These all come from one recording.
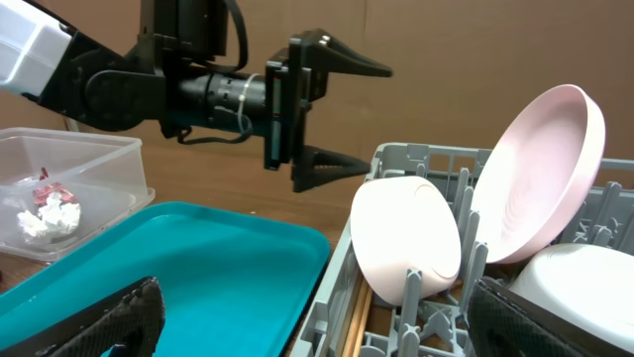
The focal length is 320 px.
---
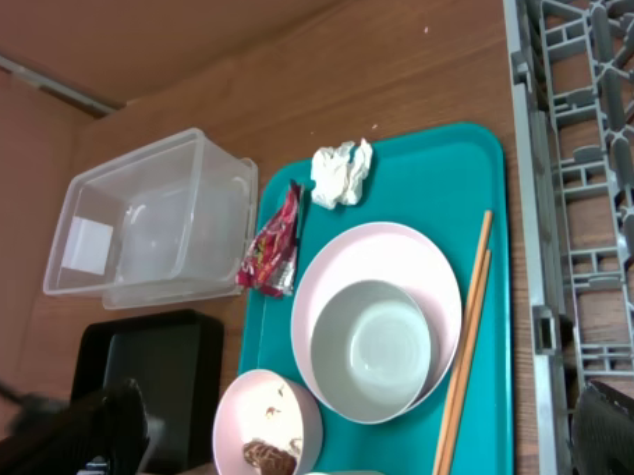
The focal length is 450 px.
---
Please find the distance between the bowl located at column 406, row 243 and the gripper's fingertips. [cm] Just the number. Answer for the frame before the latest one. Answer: 16.2
